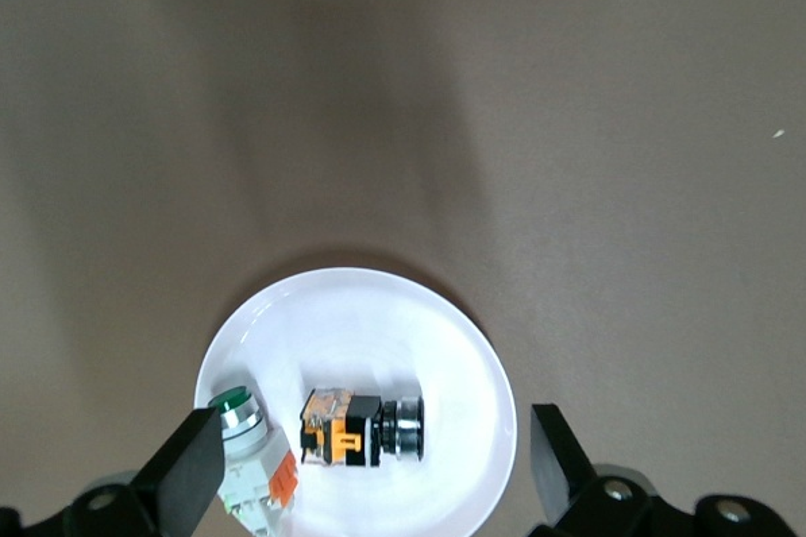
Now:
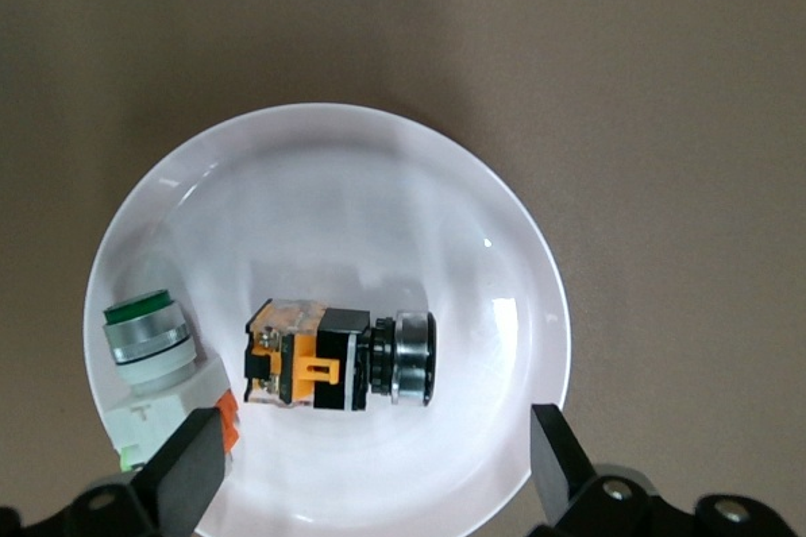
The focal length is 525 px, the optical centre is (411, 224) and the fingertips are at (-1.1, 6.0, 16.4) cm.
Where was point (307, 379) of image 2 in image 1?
[340, 448]
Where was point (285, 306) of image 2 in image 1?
[324, 395]
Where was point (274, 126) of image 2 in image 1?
[311, 281]
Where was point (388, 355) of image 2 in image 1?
[392, 428]
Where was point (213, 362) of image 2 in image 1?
[278, 432]
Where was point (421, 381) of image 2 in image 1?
[414, 445]
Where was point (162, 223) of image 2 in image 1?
[240, 341]
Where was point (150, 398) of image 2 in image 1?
[241, 462]
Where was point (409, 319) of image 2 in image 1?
[406, 402]
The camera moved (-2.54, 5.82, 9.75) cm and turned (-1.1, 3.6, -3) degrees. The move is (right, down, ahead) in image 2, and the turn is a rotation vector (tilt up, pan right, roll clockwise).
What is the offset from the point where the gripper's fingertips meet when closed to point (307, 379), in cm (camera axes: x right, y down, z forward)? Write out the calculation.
Match in image 1: (340, 448)
Lens distortion: small
Corrected for the turn = (340, 448) rotated by (1.1, -3.6, 3) degrees = (295, 434)
Shift in y = 434 − 379 = 55 px
Pixels from centre = 434 − 224 = 210 px
Depth = (focal length × move down − pixels from centre × move ahead) / shift = (525 × 5.82 − 210 × 9.75) / 55 = (3055.5 − 2047.5) / 55 = 1008 / 55 = 18.3 cm
Right of the camera = (x − centre x) × depth / focal length = (307 − 411) × 18.3 / 525 = -3.6 cm
Down from the camera = (y − centre y) × depth / focal length = (379 − 224) × 18.3 / 525 = 5.4 cm
From the fingertips = (right, down, depth) − fingertips = (-3.6, 5.4, 18.3) − (-1.1, 6.0, 16.4) = (-2.5, -0.6, 1.9) cm
Between the fingers? no
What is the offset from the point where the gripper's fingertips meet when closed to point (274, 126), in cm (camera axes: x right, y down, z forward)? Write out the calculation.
Match in image 1: (311, 281)
Lens distortion: small
Corrected for the turn = (311, 281) rotated by (1.1, -3.6, 3) degrees = (274, 265)
Shift in y = 265 − 126 = 139 px
Pixels from centre = 265 − 224 = 41 px
Depth = (focal length × move down − pixels from centre × move ahead) / shift = (525 × 5.82 − 41 × 9.75) / 139 = (3055.5 − 399.75) / 139 = 2655.75 / 139 = 19.1 cm
Right of the camera = (x − centre x) × depth / focal length = (274 − 411) × 19.1 / 525 = -5.0 cm
Down from the camera = (y − centre y) × depth / focal length = (126 − 224) × 19.1 / 525 = -3.6 cm
From the fingertips = (right, down, depth) − fingertips = (-5.0, -3.6, 19.1) − (-1.1, 6.0, 16.4) = (-3.9, -9.6, 2.7) cm
Between the fingers? no
